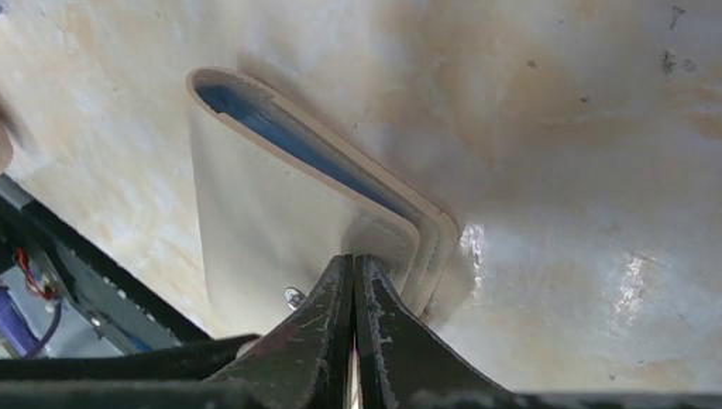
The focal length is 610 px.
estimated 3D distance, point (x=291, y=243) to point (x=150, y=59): 3.1 inches.
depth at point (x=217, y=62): 6.6 inches.
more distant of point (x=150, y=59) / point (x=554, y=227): Point (x=150, y=59).
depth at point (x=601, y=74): 3.7 inches.
